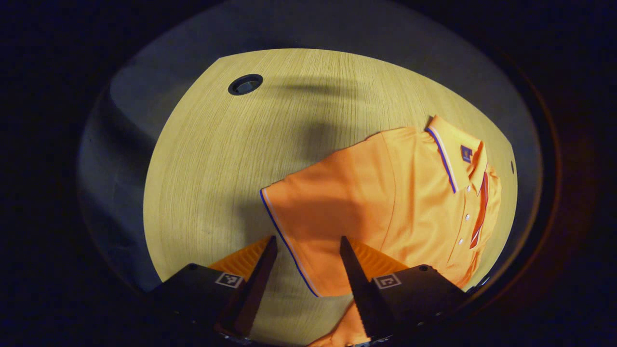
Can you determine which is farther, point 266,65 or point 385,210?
point 266,65

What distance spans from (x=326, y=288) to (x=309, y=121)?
0.699 ft

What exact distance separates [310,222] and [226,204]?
92mm

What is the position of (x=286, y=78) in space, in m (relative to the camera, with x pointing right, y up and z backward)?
(-0.032, 0.162, -0.181)

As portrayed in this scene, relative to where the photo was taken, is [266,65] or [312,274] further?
[266,65]

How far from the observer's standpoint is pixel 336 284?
0.123 meters

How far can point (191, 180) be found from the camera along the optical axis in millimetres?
153

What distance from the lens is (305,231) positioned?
13.9cm

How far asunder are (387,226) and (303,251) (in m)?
0.092

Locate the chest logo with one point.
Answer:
(466, 153)

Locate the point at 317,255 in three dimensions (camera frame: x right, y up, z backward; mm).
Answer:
(10, -87, -132)

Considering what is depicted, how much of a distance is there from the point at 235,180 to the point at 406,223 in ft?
0.639

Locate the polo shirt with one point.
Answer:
[385,202]

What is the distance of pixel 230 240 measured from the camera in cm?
14.0

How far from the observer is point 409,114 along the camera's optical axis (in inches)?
6.79

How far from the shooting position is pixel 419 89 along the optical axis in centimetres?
18.6

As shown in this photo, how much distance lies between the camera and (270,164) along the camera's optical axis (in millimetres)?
156

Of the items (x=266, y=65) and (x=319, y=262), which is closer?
(x=319, y=262)

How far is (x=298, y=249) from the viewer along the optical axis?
0.437 feet
